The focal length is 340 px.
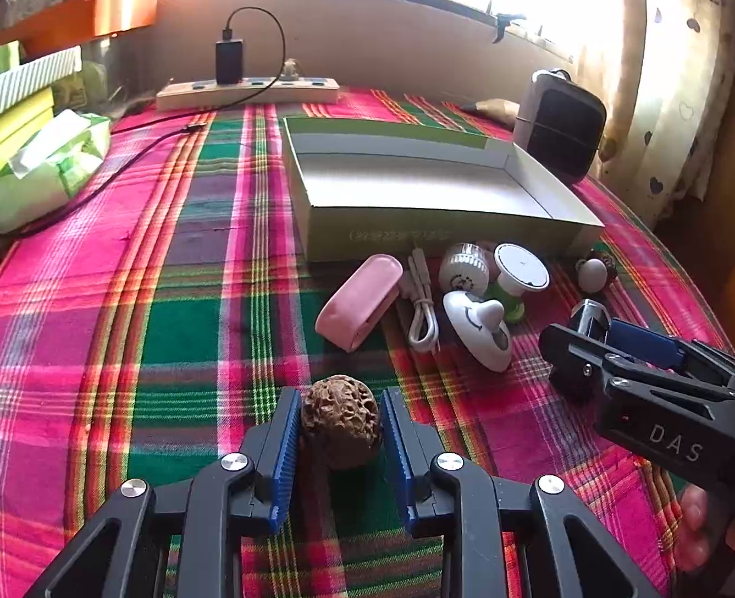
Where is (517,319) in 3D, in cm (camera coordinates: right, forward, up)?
(8.4, 17.7, -1.1)

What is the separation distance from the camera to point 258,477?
69mm

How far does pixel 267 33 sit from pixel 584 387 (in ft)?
2.22

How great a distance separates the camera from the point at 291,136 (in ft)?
0.84

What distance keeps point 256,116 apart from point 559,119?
0.36 meters

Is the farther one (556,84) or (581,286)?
(556,84)

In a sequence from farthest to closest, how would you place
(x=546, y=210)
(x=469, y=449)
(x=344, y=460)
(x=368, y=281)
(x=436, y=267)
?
(x=546, y=210) → (x=436, y=267) → (x=368, y=281) → (x=469, y=449) → (x=344, y=460)

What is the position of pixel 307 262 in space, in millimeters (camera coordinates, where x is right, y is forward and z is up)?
(-32, 179, 20)

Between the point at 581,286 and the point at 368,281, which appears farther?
the point at 581,286

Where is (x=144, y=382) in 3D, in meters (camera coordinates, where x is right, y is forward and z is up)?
(-0.093, 0.117, -0.035)

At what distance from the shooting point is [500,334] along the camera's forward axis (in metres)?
0.15

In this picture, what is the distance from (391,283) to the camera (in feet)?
0.49

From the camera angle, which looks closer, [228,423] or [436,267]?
[228,423]

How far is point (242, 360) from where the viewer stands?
13.5 centimetres

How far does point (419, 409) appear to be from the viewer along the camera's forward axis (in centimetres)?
13.5

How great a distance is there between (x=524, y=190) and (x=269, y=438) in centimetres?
33.4

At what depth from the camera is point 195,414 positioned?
0.11 meters

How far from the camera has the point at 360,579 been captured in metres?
0.09

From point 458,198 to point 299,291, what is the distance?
168mm

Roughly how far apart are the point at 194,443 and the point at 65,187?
0.22 meters

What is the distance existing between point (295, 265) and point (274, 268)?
0.01 meters

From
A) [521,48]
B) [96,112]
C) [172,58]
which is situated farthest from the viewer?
[521,48]

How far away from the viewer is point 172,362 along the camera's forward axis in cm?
12.6
